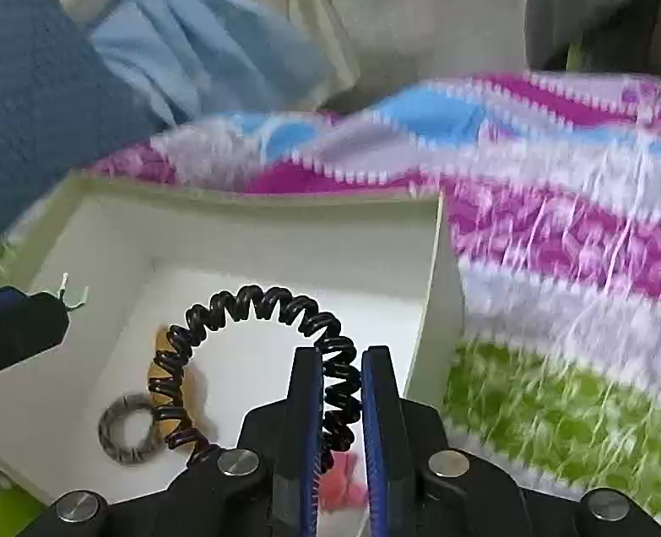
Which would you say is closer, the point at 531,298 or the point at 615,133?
the point at 531,298

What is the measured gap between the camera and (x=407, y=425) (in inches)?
3.73

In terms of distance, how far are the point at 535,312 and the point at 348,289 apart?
111 millimetres

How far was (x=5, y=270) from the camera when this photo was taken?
0.269 meters

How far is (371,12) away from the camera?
4.099 ft

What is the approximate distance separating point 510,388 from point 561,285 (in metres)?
0.070

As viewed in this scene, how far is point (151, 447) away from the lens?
30.2 centimetres

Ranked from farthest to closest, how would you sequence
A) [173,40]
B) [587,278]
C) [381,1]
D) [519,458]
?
[381,1] > [173,40] > [587,278] > [519,458]

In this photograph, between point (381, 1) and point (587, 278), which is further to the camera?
point (381, 1)

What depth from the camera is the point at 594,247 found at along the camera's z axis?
279 mm

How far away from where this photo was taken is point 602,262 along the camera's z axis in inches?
10.83

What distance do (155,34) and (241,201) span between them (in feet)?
0.935

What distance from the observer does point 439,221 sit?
0.658 feet

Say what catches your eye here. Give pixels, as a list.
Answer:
- white open box (427,256)
- black coil hair tie (253,340)
- patterned ring (130,429)

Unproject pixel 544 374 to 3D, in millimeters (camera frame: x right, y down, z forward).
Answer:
(114, 58, 258)

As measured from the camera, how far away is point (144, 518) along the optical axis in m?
0.072

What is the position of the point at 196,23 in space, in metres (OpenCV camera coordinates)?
(-0.139, -0.250, 0.479)

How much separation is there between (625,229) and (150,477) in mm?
327
